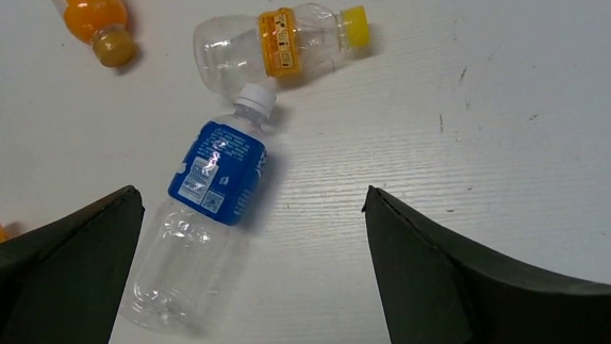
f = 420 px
Taking x as the pixel column, increasing rightward, which object would argmax over x return: the orange bottle at (92,9) or the blue-labelled bottle at (214,182)?
The blue-labelled bottle.

Which side edge of the image is the yellow-capped bottle at (241,49) not nearer to than the orange bottle at (92,9), left or right?
Left.

